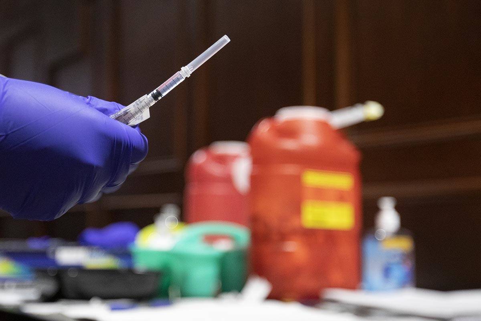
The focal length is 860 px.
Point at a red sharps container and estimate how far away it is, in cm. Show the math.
Location: (304, 204)
Endpoints: (297, 106), (310, 297)
Size in the image = √((310 - 297)² + (297 - 106)²) = 191 px
Physical size ≈ 30.7 cm
Distance = focal length · physical size / size in the image = 860 · 30.7 / 191 = 138.2 cm
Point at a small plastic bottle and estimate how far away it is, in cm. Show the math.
Location: (388, 251)
Endpoints: (387, 289), (388, 197)
Size in the image = √((388 - 387)² + (289 - 197)²) = 92 px
Physical size ≈ 15.6 cm
Distance = focal length · physical size / size in the image = 860 · 15.6 / 92 = 145.8 cm
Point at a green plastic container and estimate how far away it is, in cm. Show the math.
Location: (199, 261)
Endpoints: (137, 267), (247, 254)
Size in the image = √((247 - 137)² + (267 - 254)²) = 111 px
Physical size ≈ 18.1 cm
Distance = focal length · physical size / size in the image = 860 · 18.1 / 111 = 140.2 cm
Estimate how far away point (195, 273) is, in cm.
140.4
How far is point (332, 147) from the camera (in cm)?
141.1
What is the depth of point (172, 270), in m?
1.411
